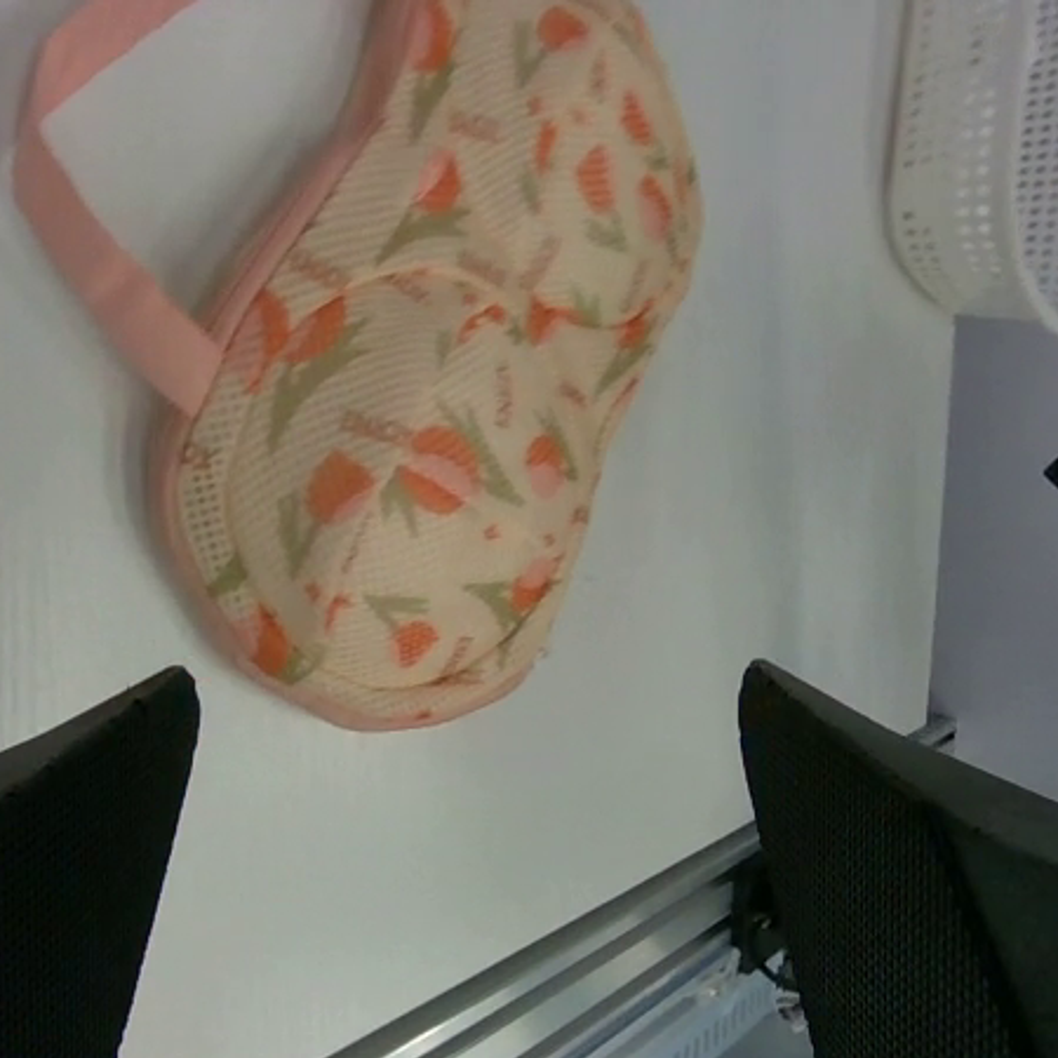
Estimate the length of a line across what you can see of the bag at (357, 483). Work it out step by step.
Physical size: about 21.7 cm
Edges: (357, 74), (357, 727)
Size in pixels = 727 - 74 = 653 px
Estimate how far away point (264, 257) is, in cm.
26.5
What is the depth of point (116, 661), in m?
0.267
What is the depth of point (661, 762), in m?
0.486
